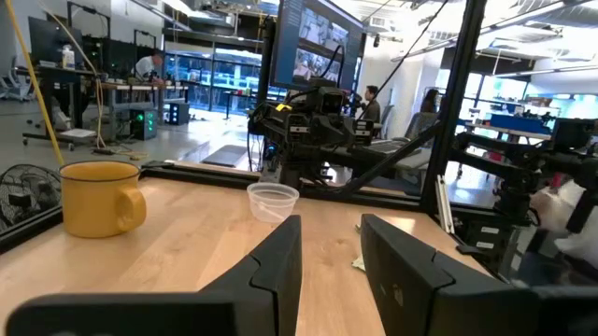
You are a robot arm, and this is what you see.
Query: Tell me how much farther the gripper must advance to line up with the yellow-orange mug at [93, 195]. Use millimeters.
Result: Something like 295 millimetres.
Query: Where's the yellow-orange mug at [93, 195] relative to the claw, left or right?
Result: From what I can see, left.
